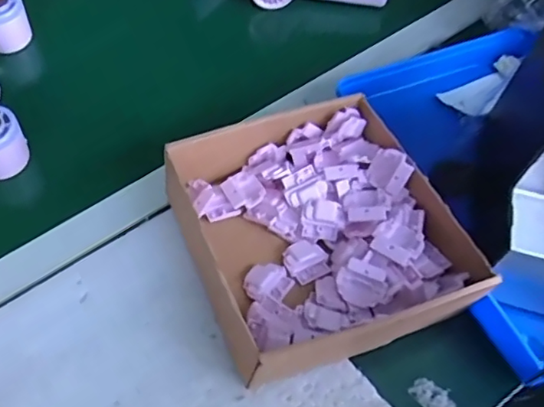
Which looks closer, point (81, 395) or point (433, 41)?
point (81, 395)

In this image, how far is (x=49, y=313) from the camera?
1.468ft

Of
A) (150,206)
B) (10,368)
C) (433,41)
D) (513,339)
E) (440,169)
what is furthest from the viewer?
(433,41)

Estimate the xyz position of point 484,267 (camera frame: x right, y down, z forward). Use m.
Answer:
(0.155, 0.047, 0.448)

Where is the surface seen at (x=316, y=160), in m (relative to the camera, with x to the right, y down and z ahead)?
(0.039, -0.040, 0.524)

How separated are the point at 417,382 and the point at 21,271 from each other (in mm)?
338

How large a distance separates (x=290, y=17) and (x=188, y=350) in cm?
47.1

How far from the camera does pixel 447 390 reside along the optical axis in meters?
0.460

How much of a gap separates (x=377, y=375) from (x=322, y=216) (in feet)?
0.448

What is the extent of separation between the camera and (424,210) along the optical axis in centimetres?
49.3

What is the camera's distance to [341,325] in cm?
46.0

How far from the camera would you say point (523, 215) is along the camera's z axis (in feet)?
1.464

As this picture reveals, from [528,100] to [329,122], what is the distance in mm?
188

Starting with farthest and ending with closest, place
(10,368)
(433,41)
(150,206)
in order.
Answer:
(433,41) → (150,206) → (10,368)

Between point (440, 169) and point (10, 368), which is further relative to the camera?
point (440, 169)

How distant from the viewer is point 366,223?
1.634ft

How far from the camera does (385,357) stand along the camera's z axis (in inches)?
18.22

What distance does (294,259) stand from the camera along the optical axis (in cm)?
48.8

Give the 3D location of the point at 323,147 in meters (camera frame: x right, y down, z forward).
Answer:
(0.044, -0.050, 0.507)

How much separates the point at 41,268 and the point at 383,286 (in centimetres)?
29.1

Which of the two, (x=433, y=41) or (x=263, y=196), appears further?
(x=433, y=41)

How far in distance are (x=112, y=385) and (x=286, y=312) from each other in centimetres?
15.0

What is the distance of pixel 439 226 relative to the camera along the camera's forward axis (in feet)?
1.589
